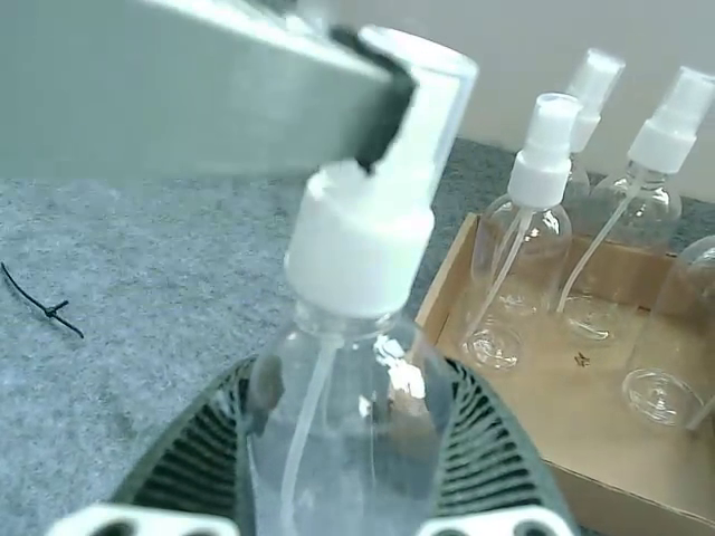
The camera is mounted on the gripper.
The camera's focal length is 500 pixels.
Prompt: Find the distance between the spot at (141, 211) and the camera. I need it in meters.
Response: 0.397 m

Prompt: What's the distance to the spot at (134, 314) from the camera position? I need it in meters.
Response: 0.308 m

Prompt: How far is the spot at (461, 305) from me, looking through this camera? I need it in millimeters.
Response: 315 mm

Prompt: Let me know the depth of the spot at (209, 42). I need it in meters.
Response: 0.061 m

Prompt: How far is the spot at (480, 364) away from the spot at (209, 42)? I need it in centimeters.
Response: 24.2 cm

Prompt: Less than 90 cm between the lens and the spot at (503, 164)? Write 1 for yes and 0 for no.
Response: 1

